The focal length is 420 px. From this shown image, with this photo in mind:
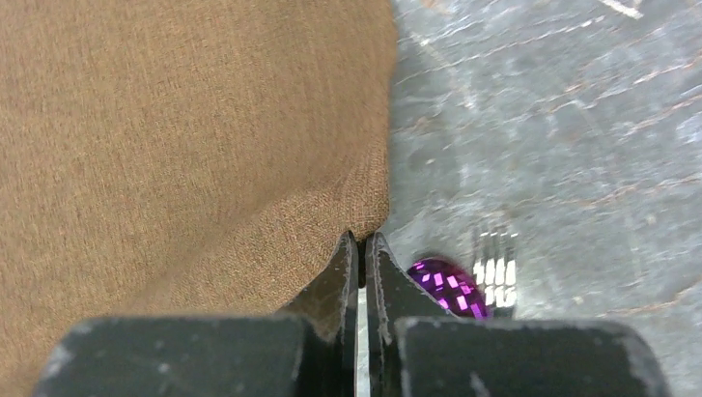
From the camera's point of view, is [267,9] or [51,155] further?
[51,155]

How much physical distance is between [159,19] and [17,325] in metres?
0.21

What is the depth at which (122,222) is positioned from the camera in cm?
26.0

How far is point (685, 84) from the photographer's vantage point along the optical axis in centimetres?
21.4

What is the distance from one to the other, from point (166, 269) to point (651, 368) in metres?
0.26

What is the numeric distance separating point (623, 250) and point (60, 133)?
33.8 centimetres

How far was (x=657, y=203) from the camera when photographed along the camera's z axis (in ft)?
0.70

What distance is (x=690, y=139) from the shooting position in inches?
8.35

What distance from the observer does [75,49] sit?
0.27m

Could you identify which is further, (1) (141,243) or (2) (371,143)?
(1) (141,243)

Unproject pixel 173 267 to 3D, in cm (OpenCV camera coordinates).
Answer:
(-10.6, 4.1, 25.4)

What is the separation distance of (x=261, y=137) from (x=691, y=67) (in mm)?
239

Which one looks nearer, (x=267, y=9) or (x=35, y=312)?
(x=267, y=9)

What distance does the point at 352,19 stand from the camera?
0.24m

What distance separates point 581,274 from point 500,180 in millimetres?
66

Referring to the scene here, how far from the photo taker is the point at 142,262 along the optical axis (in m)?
0.26

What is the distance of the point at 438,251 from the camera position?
0.757 ft

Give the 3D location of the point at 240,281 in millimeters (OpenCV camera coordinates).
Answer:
(-63, 48, 242)

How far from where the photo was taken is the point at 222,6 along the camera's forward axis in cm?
25.0

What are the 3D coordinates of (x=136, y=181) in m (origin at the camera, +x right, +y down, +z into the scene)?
(-0.130, -0.011, 0.258)

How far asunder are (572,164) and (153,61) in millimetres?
253
